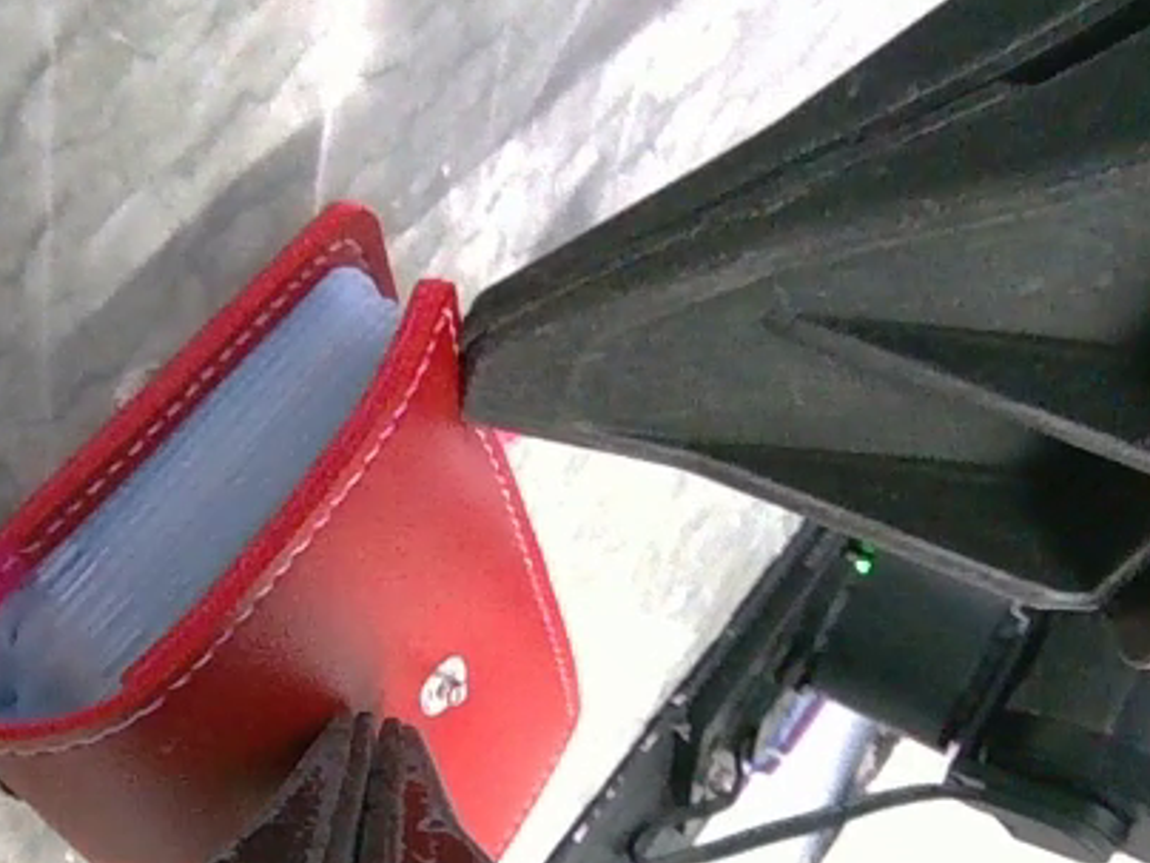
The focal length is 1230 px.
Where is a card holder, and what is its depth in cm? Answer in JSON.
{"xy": [266, 571], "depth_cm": 11.8}
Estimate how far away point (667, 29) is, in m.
0.19
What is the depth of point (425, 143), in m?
0.15
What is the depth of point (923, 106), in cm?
11.9
